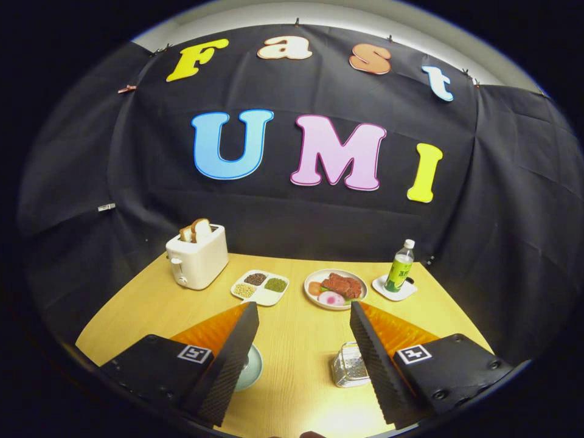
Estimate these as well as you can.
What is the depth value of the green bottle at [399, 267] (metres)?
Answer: About 0.523m.
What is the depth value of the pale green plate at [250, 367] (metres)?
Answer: About 0.297m.
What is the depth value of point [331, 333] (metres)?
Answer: About 0.414m.
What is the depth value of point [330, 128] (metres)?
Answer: About 0.681m.
